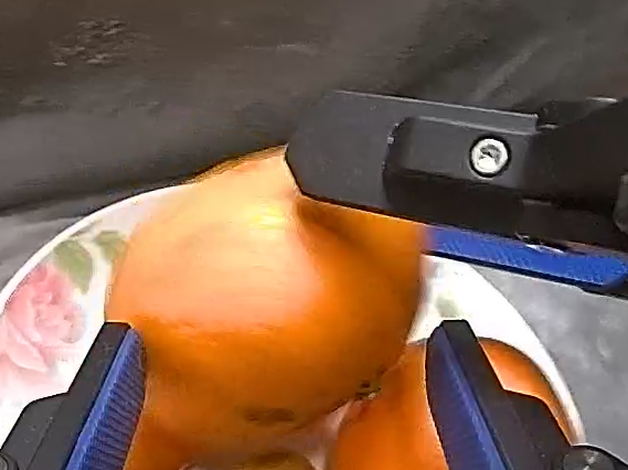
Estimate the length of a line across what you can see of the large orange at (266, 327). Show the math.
Physical size ~ 5.5 cm
Edges: (224, 167), (293, 430)
Size in the image = sqrt((293 - 224)**2 + (430 - 167)**2) = 272 px
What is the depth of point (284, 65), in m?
0.243
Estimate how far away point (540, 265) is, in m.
0.147
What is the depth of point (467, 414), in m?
0.092
